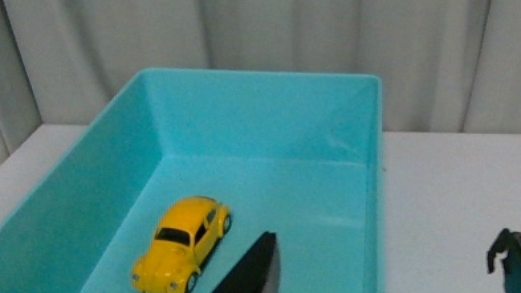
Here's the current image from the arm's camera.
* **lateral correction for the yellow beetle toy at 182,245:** Left.
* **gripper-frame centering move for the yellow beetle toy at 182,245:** Left by 4.9 in, then down by 8.3 in.
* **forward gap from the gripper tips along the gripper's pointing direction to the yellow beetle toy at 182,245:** 8.8 in.
